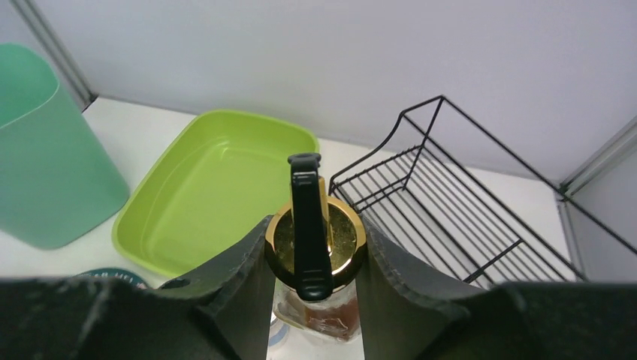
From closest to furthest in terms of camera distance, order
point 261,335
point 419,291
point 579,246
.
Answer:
1. point 419,291
2. point 261,335
3. point 579,246

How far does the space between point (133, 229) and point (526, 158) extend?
792 millimetres

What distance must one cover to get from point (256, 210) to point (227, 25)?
351mm

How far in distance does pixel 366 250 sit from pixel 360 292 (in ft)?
0.057

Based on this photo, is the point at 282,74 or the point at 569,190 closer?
the point at 282,74

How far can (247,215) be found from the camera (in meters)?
0.626

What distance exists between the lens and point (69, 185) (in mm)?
507

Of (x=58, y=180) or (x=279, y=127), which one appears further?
(x=279, y=127)

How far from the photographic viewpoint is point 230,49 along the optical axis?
637 mm

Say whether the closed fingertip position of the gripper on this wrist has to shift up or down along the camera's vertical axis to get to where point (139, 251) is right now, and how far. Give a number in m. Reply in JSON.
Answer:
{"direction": "down", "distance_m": 0.099}

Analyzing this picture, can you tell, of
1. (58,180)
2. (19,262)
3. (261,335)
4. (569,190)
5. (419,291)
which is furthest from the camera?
(569,190)

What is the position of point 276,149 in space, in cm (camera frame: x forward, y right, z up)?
(71.3, -9.5, 7.3)

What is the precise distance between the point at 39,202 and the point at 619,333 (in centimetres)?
64.3

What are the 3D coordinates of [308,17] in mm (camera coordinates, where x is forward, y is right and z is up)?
(554, -19, 284)

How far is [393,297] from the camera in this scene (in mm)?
68

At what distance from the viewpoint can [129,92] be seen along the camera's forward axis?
31.03 inches

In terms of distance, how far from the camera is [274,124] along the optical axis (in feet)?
2.224

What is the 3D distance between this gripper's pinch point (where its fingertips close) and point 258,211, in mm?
499

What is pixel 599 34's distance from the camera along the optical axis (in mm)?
486

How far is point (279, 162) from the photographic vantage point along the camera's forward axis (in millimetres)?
708

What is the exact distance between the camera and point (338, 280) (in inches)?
4.26

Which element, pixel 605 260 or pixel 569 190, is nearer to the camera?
pixel 605 260

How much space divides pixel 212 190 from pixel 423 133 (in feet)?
1.370

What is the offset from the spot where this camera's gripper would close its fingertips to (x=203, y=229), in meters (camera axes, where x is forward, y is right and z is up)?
(0.453, -0.215, -0.070)

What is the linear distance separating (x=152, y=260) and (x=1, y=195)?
0.221 m

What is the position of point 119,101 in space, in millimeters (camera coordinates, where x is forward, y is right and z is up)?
(812, -506, 206)

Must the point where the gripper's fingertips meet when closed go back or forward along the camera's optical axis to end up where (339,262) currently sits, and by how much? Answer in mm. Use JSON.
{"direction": "back", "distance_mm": 39}
